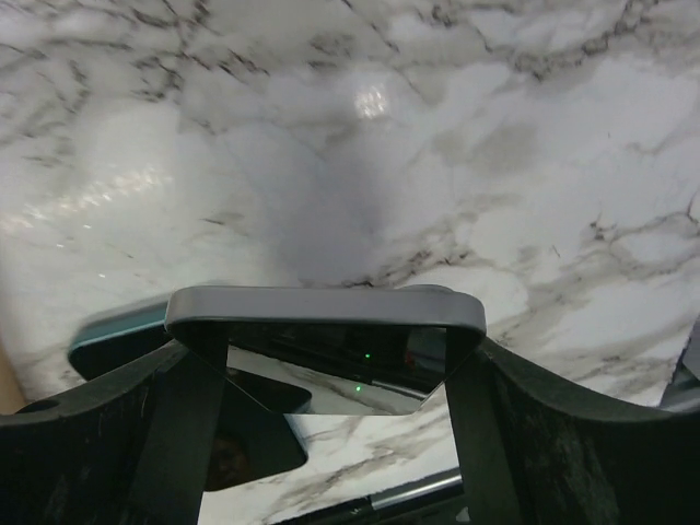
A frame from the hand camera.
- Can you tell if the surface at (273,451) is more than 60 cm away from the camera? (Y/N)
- N.
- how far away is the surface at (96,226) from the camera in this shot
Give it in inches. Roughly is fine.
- Approximately 6 in.
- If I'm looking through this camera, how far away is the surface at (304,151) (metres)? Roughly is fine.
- Approximately 0.15 m.
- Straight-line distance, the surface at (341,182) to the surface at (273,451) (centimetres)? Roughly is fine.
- Approximately 17 cm.
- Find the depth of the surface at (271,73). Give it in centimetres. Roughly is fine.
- Approximately 14 cm.
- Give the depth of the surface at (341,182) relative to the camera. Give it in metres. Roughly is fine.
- Approximately 0.16 m.
